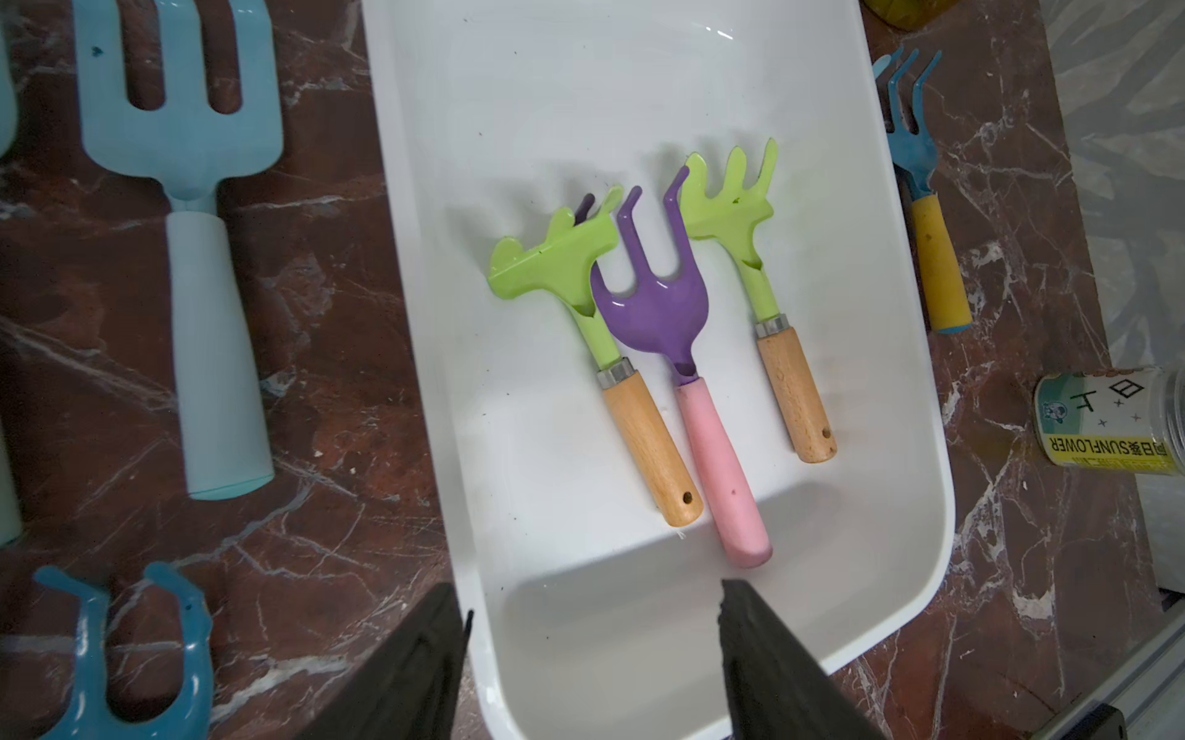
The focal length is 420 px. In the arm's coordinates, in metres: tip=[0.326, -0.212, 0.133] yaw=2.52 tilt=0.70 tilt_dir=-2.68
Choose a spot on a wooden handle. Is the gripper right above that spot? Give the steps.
Wooden handle: at (631, 404)
Where the gripper would land: (503, 511)
Error right in the picture ~ 0.060 m
Error up in the picture ~ 0.048 m
Picture right, in the arm's axes = (cos(yaw), sin(yaw)) = (cos(2.52), sin(2.52)) = (-0.813, 0.582)
Picture up, in the arm's axes = (-sin(yaw), cos(yaw)) = (-0.582, -0.813)
Move = error right * picture right + error up * picture up = 0.060 * (-0.813, 0.582) + 0.048 * (-0.582, -0.813) = (-0.077, -0.004) m
Target = tip + move = (0.326, -0.212) + (-0.077, -0.004) = (0.249, -0.216) m
Distance to move = sqrt((-0.077)**2 + (-0.004)**2) = 0.077 m
Lined up (within 0.02 m)? 0.077 >= 0.02, so no
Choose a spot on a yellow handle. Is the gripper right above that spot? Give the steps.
Yellow handle: at (948, 309)
Where the gripper would land: (503, 511)
Error right in the picture ~ 0.337 m
Error up in the picture ~ 0.121 m
Picture right, in the arm's axes = (cos(yaw), sin(yaw)) = (cos(2.52), sin(2.52)) = (-0.813, 0.582)
Picture up, in the arm's axes = (-sin(yaw), cos(yaw)) = (-0.582, -0.813)
Move = error right * picture right + error up * picture up = 0.337 * (-0.813, 0.582) + 0.121 * (-0.582, -0.813) = (-0.344, 0.098) m
Target = tip + move = (0.326, -0.212) + (-0.344, 0.098) = (-0.018, -0.114) m
Distance to move = sqrt((-0.344)**2 + 0.098**2) = 0.358 m
Lined up (within 0.02 m)? 0.358 >= 0.02, so no
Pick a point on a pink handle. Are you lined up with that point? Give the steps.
Pink handle: at (726, 486)
Where the gripper would land: (503, 511)
Error right in the picture ~ 0.117 m
Error up in the picture ~ 0.006 m
Picture right, in the arm's axes = (cos(yaw), sin(yaw)) = (cos(2.52), sin(2.52)) = (-0.813, 0.582)
Picture up, in the arm's axes = (-sin(yaw), cos(yaw)) = (-0.582, -0.813)
Move = error right * picture right + error up * picture up = 0.117 * (-0.813, 0.582) + 0.006 * (-0.582, -0.813) = (-0.099, 0.063) m
Target = tip + move = (0.326, -0.212) + (-0.099, 0.063) = (0.227, -0.149) m
Distance to move = sqrt((-0.099)**2 + 0.063**2) = 0.117 m
Lined up (within 0.02 m)? 0.117 >= 0.02, so no
